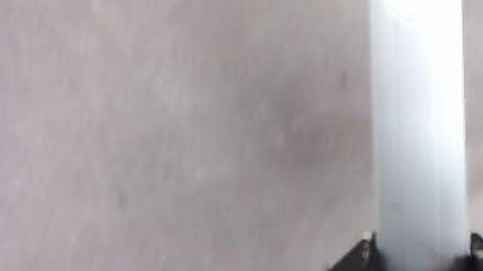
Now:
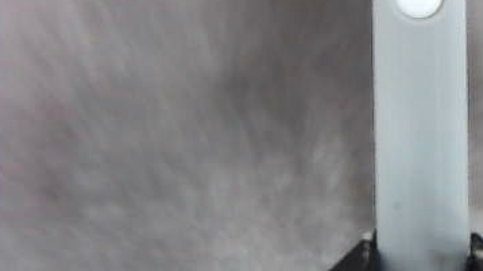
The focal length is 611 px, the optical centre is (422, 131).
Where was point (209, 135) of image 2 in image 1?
[237, 129]
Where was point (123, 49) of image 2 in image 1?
[185, 99]
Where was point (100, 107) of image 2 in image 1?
[179, 128]
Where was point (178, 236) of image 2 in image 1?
[232, 180]
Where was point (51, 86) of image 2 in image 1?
[153, 125]
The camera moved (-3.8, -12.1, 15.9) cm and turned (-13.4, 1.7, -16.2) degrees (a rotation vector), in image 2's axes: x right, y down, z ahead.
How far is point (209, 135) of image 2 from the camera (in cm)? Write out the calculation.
In image 1: (237, 129)
Lens distortion: small
With the camera's turn undone = (237, 129) rotated by (13.4, -1.7, 16.2) degrees = (239, -73)
Shift in y = -73 - 135 = -208 px
Pixels from centre = -73 - 131 = -204 px
Depth = (focal length * move down - pixels from centre * move ahead) / shift = (611 * (-12.1) - (-204) * 15.9) / (-208) = (-7393.1 - (-3243.6)) / (-208) = -4149.5 / (-208) = 19.9 cm
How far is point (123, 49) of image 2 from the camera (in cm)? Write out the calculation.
In image 1: (185, 99)
Lens distortion: small
With the camera's turn undone = (185, 99) rotated by (13.4, -1.7, 16.2) degrees = (191, -122)
Shift in y = -122 - 49 = -171 px
Pixels from centre = -122 - 131 = -253 px
Depth = (focal length * move down - pixels from centre * move ahead) / shift = (611 * (-12.1) - (-253) * 15.9) / (-171) = (-7393.1 - (-4022.7)) / (-171) = -3370.4 / (-171) = 19.7 cm
